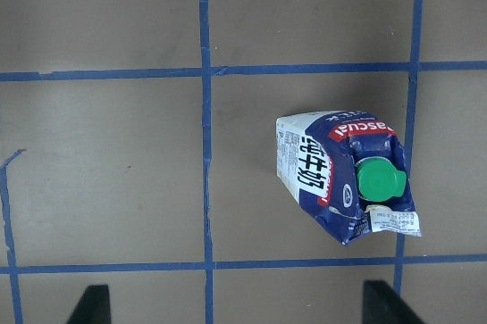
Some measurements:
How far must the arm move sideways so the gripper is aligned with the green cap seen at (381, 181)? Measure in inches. 4.6 inches to the right
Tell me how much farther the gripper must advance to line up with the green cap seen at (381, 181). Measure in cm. 14.4 centimeters
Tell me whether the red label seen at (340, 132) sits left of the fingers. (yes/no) no
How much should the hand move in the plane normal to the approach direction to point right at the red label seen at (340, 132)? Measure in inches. 3.7 inches to the right and 2.0 inches up
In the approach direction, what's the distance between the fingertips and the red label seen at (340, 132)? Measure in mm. 168 millimeters
